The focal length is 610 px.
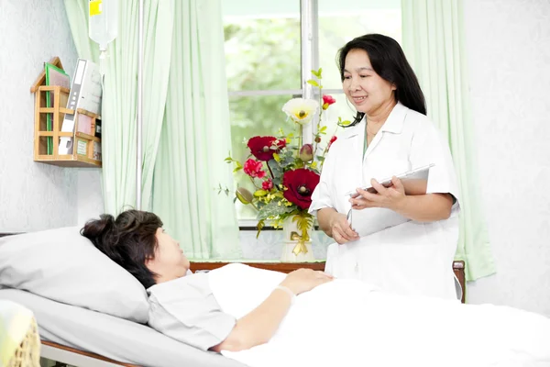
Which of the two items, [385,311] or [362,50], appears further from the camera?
[362,50]

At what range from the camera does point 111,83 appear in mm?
3125

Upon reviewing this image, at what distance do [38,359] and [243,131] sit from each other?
102 inches

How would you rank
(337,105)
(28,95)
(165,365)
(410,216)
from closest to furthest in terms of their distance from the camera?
(165,365), (410,216), (28,95), (337,105)

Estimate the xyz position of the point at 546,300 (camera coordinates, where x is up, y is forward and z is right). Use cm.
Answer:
(-57, 298, 133)

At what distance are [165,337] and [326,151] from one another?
1.65m

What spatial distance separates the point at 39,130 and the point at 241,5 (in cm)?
139

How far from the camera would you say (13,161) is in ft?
8.85

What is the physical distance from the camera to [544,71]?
305 cm

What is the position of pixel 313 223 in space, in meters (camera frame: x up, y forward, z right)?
(-0.19, 2.92, 0.19)

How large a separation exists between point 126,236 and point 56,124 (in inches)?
53.8

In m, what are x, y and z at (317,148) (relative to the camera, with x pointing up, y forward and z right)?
(0.17, 3.03, 0.21)

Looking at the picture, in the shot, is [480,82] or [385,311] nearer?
[385,311]

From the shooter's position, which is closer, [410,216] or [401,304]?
[401,304]

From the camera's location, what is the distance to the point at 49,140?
9.48ft

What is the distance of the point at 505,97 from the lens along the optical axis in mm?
3064

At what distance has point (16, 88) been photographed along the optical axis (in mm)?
2715

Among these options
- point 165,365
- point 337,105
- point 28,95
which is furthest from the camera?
point 337,105

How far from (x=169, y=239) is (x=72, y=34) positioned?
75.5 inches

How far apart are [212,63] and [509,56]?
4.99 ft

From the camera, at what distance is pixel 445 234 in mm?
2010

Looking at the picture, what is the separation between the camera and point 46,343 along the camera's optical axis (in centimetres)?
141

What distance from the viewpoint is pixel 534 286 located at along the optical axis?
9.84ft
